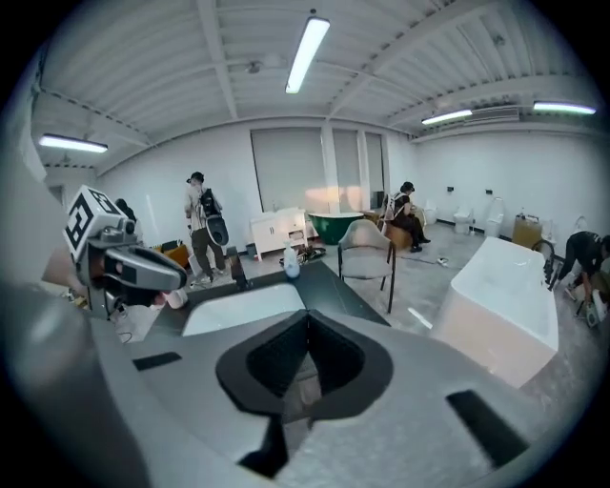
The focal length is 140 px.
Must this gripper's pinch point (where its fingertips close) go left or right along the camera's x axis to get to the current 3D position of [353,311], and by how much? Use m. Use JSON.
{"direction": "right", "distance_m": 0.220}

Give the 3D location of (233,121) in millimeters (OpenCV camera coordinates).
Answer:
(-1525, -3224, 2999)

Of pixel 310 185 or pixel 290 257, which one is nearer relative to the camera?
pixel 290 257

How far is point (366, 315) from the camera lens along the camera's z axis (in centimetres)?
43.9

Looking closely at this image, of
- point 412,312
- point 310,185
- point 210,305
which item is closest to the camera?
point 210,305

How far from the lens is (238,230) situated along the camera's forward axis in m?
3.970

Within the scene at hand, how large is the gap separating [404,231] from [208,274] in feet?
13.781

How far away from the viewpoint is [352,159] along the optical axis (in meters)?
4.303

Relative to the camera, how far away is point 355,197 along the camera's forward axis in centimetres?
468.5

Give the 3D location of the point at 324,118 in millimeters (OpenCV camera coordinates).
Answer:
(984, -3861, 3605)

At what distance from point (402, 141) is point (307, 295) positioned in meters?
6.865

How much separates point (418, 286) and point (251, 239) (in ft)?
12.810

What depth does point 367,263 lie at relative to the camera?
138.1cm

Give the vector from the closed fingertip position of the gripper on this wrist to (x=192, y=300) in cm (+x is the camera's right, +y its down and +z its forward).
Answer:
(-49.2, 22.1, 52.4)

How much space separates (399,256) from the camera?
2470mm

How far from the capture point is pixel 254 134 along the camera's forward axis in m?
3.459

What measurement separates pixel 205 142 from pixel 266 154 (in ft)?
5.610

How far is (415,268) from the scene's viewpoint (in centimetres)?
204.8

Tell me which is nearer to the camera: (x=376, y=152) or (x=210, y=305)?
(x=210, y=305)

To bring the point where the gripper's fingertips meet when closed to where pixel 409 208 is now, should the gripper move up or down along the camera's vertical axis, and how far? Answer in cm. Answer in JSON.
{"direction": "up", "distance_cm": 80.7}

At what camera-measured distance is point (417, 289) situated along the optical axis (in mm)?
1603

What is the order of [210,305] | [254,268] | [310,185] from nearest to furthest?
[210,305], [254,268], [310,185]

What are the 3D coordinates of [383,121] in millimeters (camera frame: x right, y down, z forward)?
(3063, -4167, 3603)

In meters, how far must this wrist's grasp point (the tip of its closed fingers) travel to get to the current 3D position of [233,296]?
0.606

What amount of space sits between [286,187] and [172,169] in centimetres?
326.9

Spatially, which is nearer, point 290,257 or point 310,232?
point 290,257

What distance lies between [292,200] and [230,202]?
1746mm
